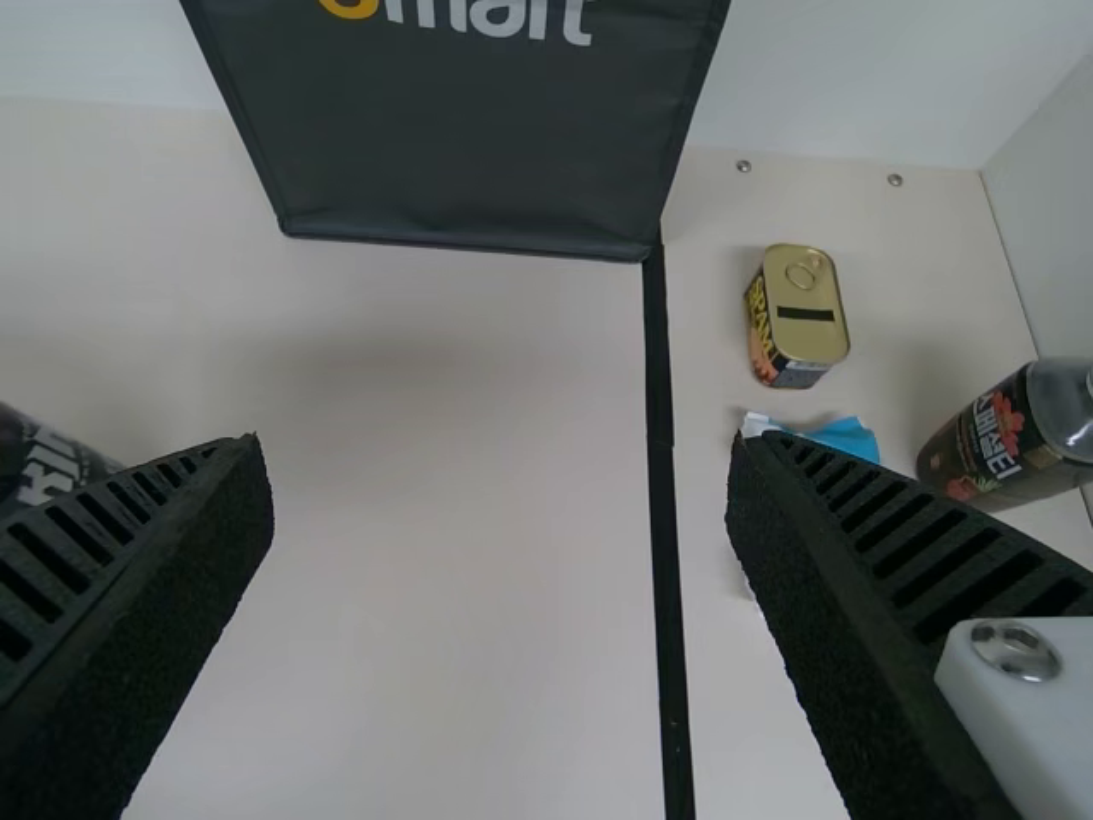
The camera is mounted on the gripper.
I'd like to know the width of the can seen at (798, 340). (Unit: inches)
Approximately 2.5 in.
